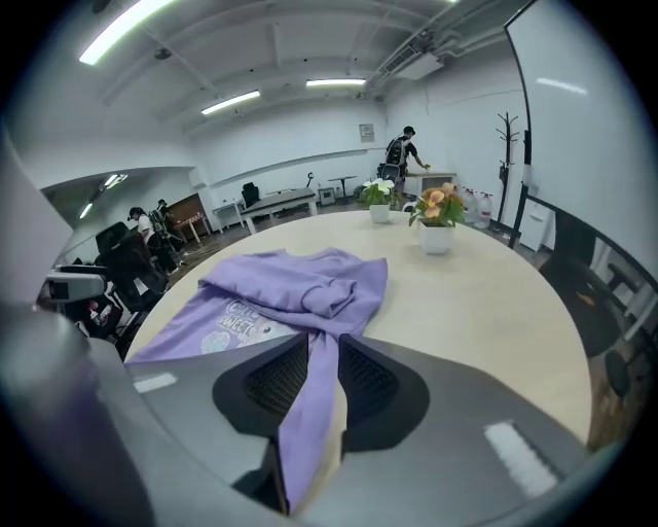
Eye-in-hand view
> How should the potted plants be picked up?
Gently, by the pot, keeping it upright
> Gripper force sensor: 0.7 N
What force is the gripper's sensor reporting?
The gripper's sensor is reporting a force of 0.7 N.
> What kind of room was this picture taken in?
A white-walled office or workshop
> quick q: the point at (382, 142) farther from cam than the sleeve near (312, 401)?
yes
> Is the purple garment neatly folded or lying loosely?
It is lying loosely and rumpled, not neatly folded.
